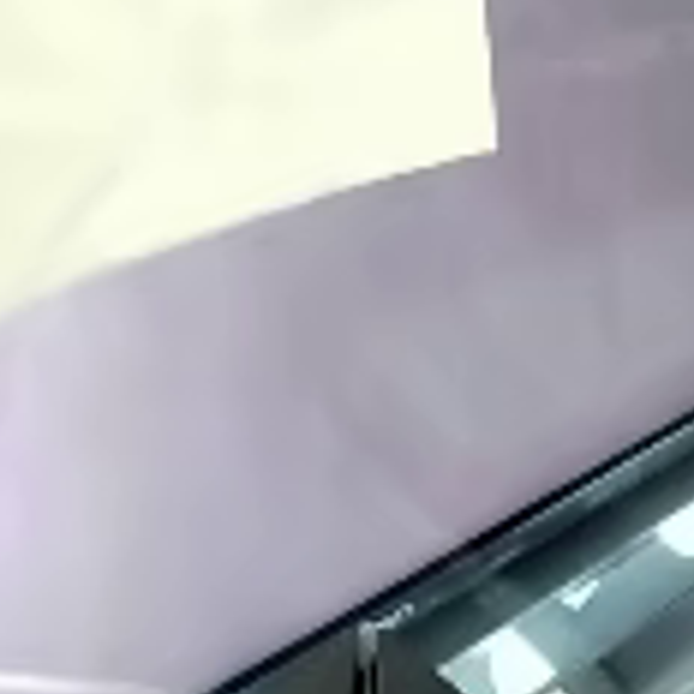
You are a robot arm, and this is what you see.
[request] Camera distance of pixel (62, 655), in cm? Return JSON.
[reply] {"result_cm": 41.1}
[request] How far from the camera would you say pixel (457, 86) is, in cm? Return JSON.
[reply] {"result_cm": 50.4}
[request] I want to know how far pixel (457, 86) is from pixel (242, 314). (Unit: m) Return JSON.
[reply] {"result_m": 0.120}
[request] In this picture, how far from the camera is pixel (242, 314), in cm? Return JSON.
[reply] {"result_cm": 44.7}
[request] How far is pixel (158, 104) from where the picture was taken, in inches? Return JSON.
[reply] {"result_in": 16.4}
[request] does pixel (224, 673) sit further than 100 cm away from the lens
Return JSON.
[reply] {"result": false}
